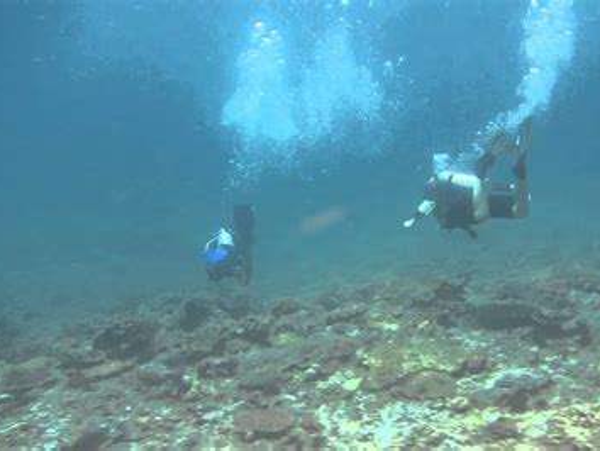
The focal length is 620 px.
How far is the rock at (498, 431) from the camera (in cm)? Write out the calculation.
Edge pixels: (476, 436), (518, 430)
Real span ≈ 31.7 cm
Span in the image = √((518 − 476)² + (436 − 430)²) = 42 px
Depth = focal length × real span / span in the image = 620 × 31.7 / 42 = 468.0 cm
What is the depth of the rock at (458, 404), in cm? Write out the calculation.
Edge pixels: (446, 404), (471, 404)
Real span ≈ 20.9 cm
Span in the image = 471 − 446 = 25 px
Depth = focal length × real span / span in the image = 620 × 20.9 / 25 = 518.3 cm
